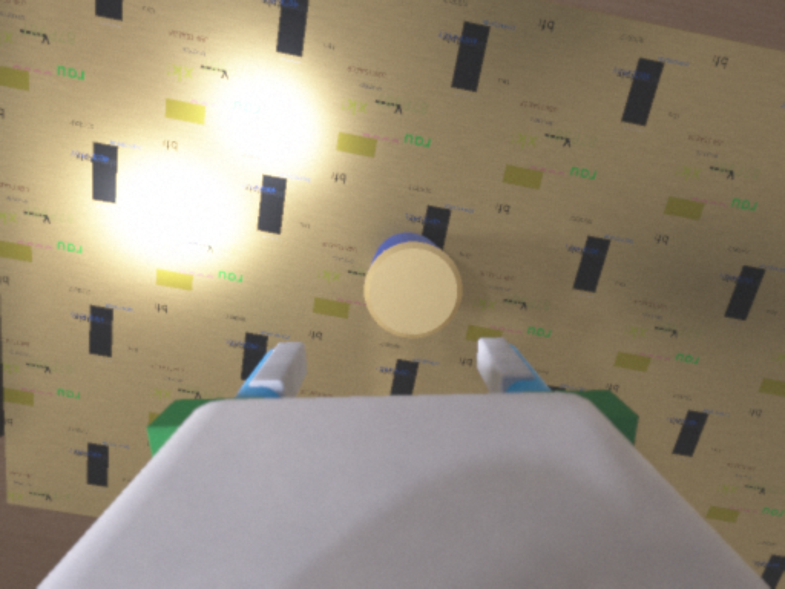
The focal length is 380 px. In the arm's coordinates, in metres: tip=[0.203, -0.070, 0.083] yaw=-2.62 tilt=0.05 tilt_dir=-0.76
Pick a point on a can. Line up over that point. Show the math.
Can: pixel (411, 287)
Spot straight below the gripper: (393, 291)
Gap right in the picture: about 0.012 m
Gap up in the picture: about 0.002 m
Picture right, in the arm's axes = (cos(yaw), sin(yaw)) = (cos(-2.62), sin(-2.62)) = (-0.867, -0.498)
Picture up, in the arm's axes = (-sin(yaw), cos(yaw)) = (0.498, -0.867)
Move = gap right * picture right + gap up * picture up = 0.012 * (-0.867, -0.498) + 0.002 * (0.498, -0.867) = (-0.009, -0.008) m
Goal = tip + move = (0.203, -0.070) + (-0.009, -0.008) = (0.194, -0.078) m
Length of the move = sqrt((-0.009)^2 + (-0.008)^2) = 0.012 m
Already lined up (within 0.02 m)? 0.012 < 0.02, so yes
